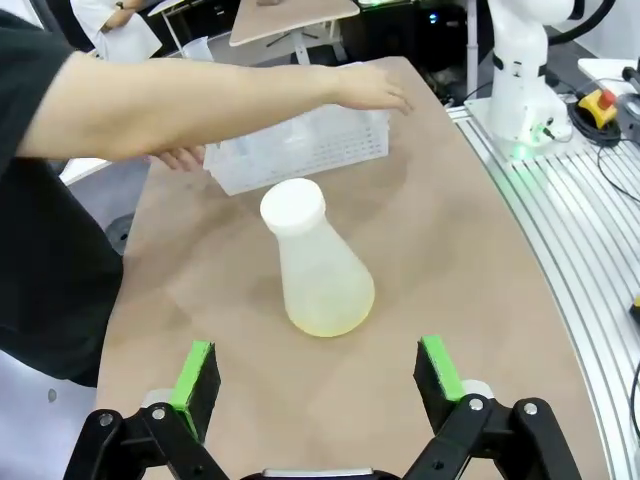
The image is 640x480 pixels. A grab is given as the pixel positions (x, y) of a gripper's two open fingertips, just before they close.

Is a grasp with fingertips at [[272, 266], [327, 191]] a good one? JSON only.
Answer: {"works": true}

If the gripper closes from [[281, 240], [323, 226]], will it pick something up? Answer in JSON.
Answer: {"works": false, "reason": "too_narrow"}

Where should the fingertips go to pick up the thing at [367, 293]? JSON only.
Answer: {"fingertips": [[264, 251], [344, 219]]}

